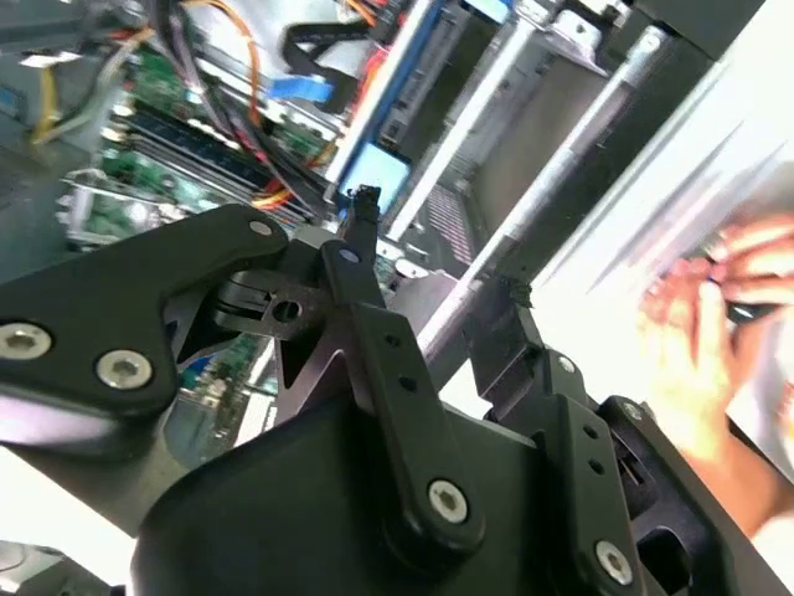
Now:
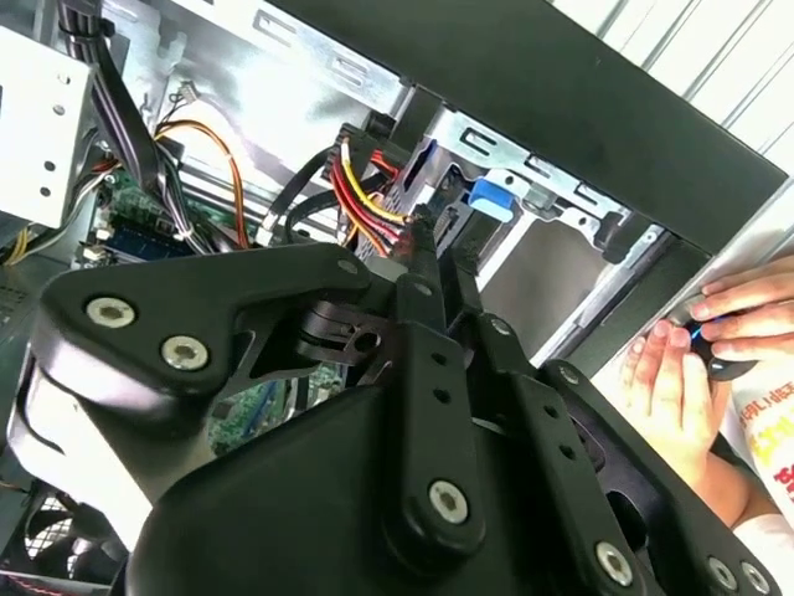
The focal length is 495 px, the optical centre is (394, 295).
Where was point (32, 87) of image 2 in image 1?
out of view
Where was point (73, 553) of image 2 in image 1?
hidden
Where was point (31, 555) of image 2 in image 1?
hidden
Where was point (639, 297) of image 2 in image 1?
[637, 112]
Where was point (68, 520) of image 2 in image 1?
hidden
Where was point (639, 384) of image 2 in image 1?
[653, 326]
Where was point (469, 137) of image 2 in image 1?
out of view
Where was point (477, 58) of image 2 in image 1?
out of view
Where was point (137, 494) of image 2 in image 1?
on the gripper
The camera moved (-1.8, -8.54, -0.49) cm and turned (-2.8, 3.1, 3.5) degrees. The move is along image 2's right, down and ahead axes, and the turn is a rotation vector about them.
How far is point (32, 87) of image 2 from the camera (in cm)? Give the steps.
In image 1: out of view, so can't triangulate
Estimated depth ~ 14.6 cm
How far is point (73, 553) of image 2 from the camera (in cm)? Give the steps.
In image 1: hidden, so can't triangulate
Estimated depth ~ 33.8 cm
